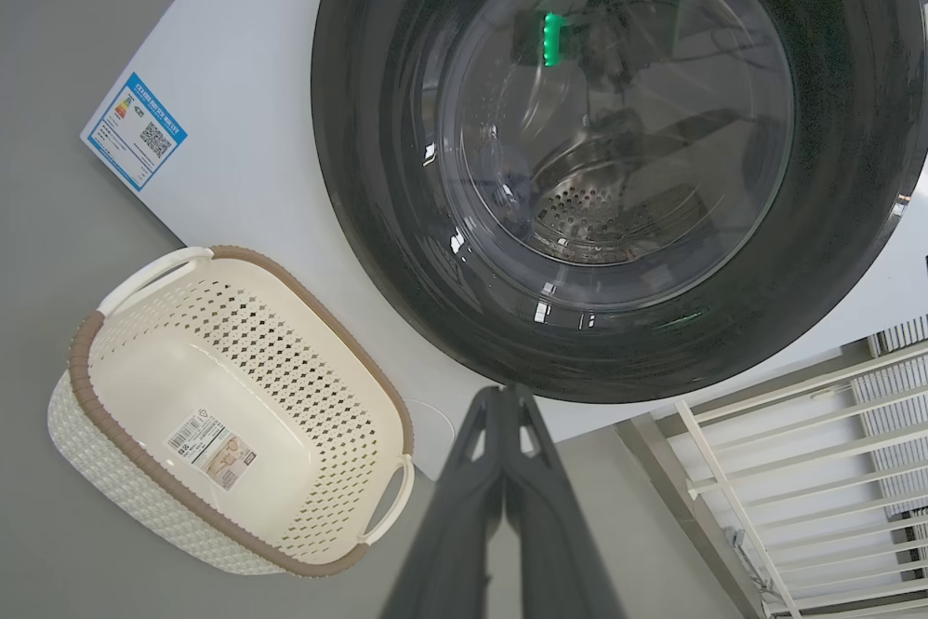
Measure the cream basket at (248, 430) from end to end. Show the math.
True size ≈ 27.9 cm
Edge pixels: (104, 299), (371, 543)
Size in the image = √((371 - 104)² + (543 - 299)²) = 362 px
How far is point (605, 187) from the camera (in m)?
0.395
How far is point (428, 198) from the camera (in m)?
0.394
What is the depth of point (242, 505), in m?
0.441
